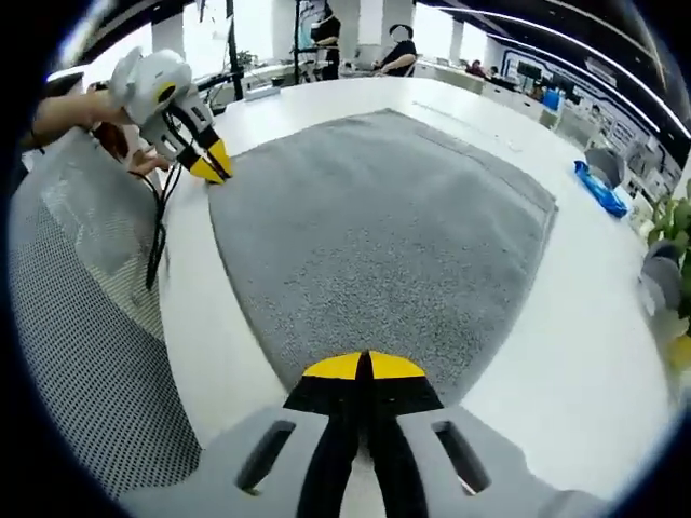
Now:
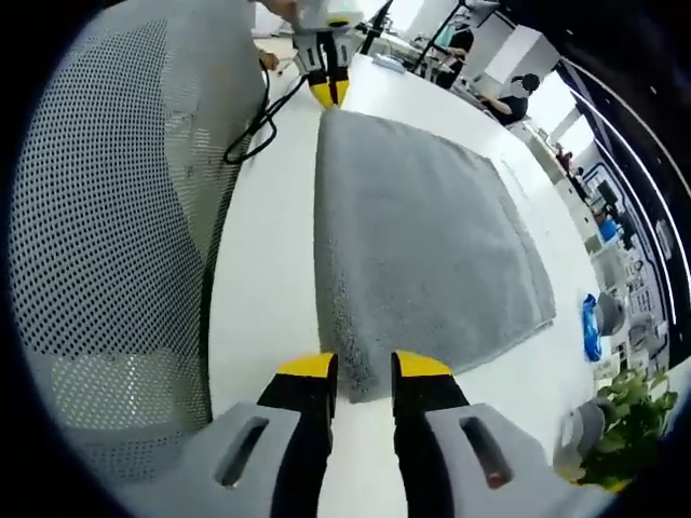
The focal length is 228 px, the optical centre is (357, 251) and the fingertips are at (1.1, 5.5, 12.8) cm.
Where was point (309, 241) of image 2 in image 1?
[241, 321]
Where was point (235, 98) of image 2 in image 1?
[134, 219]
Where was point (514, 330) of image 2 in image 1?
[527, 252]
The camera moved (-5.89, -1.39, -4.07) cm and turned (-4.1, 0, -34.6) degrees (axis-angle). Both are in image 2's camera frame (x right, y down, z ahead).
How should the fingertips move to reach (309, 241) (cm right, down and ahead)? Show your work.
In image 1: (241, 321)
Lens distortion: too large to triangulate
Depth ≈ 17.3 cm
Right of the camera = (x - centre x) · depth / focal length = (309 - 357) · 17.3 / 228 = -3.6 cm
Down from the camera = (y - centre y) · depth / focal length = (241 - 251) · 17.3 / 228 = -0.8 cm
From the fingertips = (right, down, depth) - fingertips = (-3.6, -0.8, 17.3) - (1.1, 5.5, 12.8) = (-4.7, -6.3, 4.5) cm
If I closed now, would that point be between the fingertips? no
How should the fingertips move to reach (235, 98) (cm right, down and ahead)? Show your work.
In image 1: (134, 219)
Lens distortion: too large to triangulate
Depth ≈ 17.8 cm
Right of the camera ≈ -13.1 cm
Down from the camera ≈ -16.5 cm
From the fingertips = (right, down, depth) - fingertips = (-13.1, -16.5, 17.8) - (1.1, 5.5, 12.8) = (-14.2, -22.0, 5.0) cm
If I closed now, would that point be between the fingertips? no
